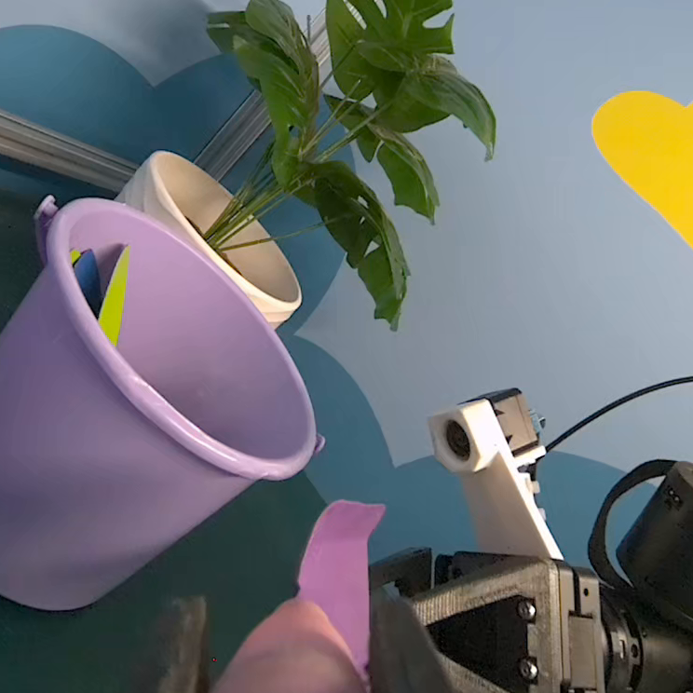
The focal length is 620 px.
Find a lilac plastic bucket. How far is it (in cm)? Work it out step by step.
Location: (92, 447)
Edges: (23, 300), (175, 541)
Apparent span = √((175 − 23)² + (541 − 300)²) = 285 px
Physical span ≈ 15.5 cm
Depth = focal length × physical span ÷ apparent span = 620 × 15.5 ÷ 285 = 33.7 cm
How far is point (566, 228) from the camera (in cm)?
74.1
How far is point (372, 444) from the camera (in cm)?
80.7
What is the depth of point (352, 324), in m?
0.83
